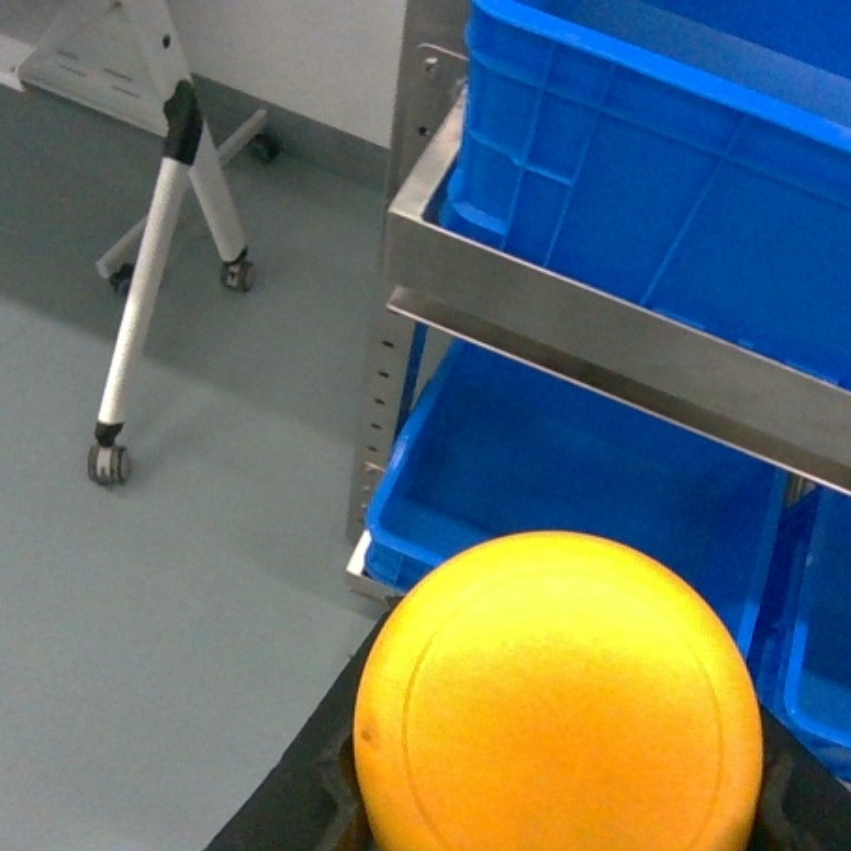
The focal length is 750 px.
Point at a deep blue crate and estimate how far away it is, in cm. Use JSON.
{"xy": [443, 499], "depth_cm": 94.5}
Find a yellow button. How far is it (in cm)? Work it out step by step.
Location: (560, 723)
Edges: (357, 713), (758, 713)
Apparent span = 758 − 357 = 401 px
Real span ≈ 3.8 cm
Distance from the camera = focal length × real span / apparent span = 750 × 3.8 / 401 = 7.1 cm
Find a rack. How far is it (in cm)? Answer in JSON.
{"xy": [452, 284], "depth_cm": 48.7}
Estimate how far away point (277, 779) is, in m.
0.066
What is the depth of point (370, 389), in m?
0.817
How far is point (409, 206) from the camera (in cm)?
45.5
